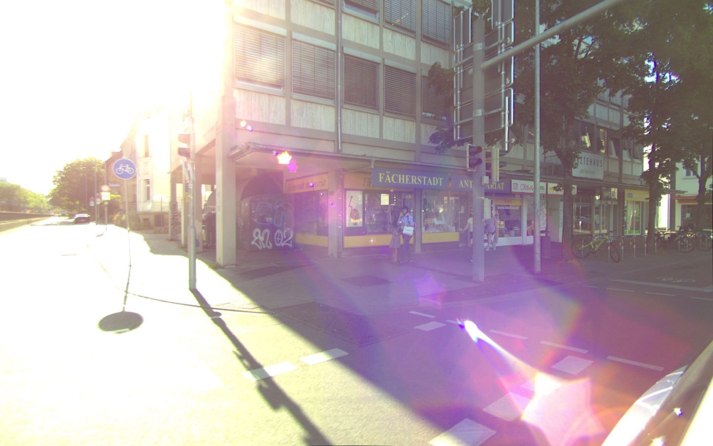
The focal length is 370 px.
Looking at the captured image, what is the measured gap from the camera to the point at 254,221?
1407cm

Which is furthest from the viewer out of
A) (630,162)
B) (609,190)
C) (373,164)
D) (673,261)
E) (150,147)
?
(150,147)

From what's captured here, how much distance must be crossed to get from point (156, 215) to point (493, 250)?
88.3 ft

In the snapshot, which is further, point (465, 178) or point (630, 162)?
point (630, 162)

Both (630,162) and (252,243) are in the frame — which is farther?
(630,162)

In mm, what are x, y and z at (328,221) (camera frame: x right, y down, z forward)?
(-805, 81, 12670)

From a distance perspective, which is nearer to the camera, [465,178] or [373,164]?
[373,164]

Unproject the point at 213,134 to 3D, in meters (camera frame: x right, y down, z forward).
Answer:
(-4.19, -2.45, 11.18)

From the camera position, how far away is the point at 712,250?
16.3 meters

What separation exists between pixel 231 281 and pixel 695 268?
13535 mm

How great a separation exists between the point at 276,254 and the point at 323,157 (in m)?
4.09

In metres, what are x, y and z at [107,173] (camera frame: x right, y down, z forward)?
(-50.23, -8.91, 75.69)

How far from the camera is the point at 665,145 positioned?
15.0 m

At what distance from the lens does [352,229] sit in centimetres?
1258

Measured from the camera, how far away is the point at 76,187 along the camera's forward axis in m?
71.3

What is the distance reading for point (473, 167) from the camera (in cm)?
885

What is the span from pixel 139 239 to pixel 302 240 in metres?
11.9

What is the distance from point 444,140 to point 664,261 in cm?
853

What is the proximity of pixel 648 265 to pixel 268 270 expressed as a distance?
37.5 ft

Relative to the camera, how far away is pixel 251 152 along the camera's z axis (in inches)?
368

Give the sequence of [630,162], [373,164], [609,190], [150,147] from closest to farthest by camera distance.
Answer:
[373,164], [609,190], [630,162], [150,147]

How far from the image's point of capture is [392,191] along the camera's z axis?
47.4 feet

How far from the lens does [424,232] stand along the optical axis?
14.5 metres
